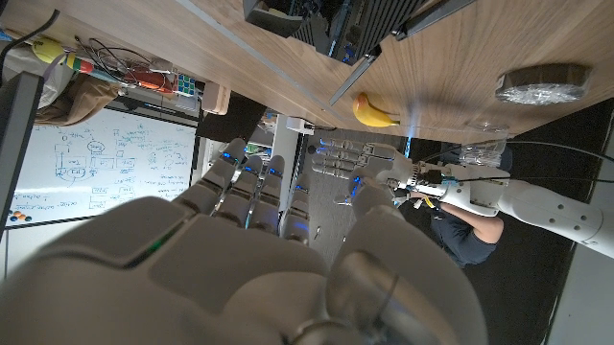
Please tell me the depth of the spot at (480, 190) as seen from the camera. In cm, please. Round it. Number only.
39
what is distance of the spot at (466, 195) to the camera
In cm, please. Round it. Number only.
40
